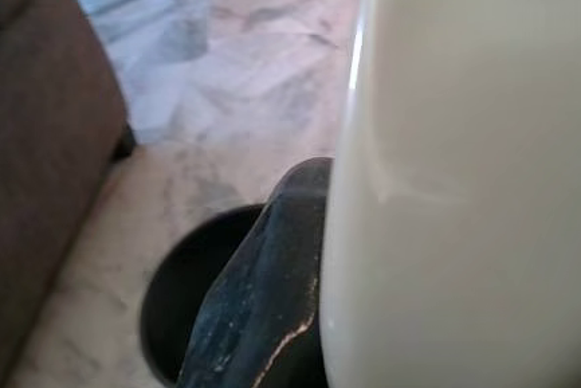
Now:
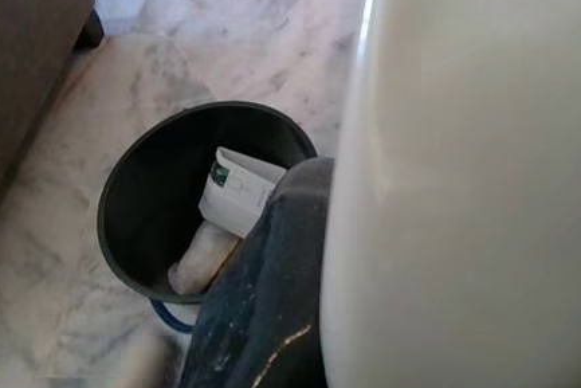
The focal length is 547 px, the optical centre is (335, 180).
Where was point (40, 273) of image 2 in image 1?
[79, 379]
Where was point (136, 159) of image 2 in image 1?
[173, 262]
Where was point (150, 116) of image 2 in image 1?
[183, 218]
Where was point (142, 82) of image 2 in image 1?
[174, 186]
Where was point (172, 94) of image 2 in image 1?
[203, 197]
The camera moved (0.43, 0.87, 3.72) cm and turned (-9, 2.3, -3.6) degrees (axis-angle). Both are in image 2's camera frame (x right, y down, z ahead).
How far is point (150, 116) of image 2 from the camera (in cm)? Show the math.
In image 1: (183, 218)
Lens distortion: small
Corrected for the turn = (183, 218) rotated by (9, -2.3, 3.6) degrees = (159, 121)
Parallax in x = 159 − 150 = 9 px, too small to triangulate
Estimated depth ≈ 109.7 cm
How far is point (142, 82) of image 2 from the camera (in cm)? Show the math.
In image 1: (174, 186)
Lens distortion: small
Corrected for the turn = (174, 186) rotated by (9, -2.3, 3.6) degrees = (150, 88)
Parallax in x = 150 − 142 = 8 px, too small to triangulate
Estimated depth ≈ 115.3 cm
